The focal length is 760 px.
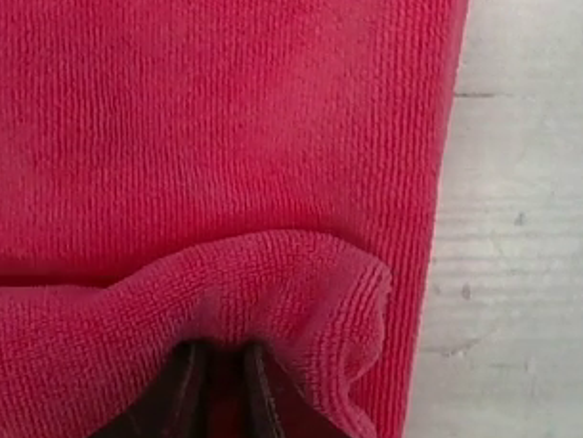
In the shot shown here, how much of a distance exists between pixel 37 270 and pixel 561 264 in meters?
0.115

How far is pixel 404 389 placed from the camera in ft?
0.533

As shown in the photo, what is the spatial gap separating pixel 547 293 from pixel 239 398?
7.6 centimetres

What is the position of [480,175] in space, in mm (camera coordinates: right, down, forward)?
(40, -9, 167)

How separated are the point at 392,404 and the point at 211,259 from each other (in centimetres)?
5.2

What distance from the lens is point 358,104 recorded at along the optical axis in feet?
0.482

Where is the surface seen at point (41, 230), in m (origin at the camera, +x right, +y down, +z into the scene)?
(-0.052, 0.002, 0.151)

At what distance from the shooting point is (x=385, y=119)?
14.7 cm

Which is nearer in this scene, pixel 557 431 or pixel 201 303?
pixel 201 303

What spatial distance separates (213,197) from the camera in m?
0.151

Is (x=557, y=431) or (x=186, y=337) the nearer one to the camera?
(x=186, y=337)

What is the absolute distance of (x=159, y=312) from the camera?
0.144m

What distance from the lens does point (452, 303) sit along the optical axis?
0.571 ft

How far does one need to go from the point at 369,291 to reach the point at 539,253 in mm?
47

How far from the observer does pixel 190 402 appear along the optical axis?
111 mm

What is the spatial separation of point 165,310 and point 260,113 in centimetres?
4.3

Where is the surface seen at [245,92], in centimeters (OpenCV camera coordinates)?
(-0.9, -2.4, 14.9)

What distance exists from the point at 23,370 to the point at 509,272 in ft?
0.351

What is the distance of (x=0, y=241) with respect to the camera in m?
0.151

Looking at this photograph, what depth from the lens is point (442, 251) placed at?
0.560ft

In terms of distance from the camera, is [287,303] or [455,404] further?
[455,404]
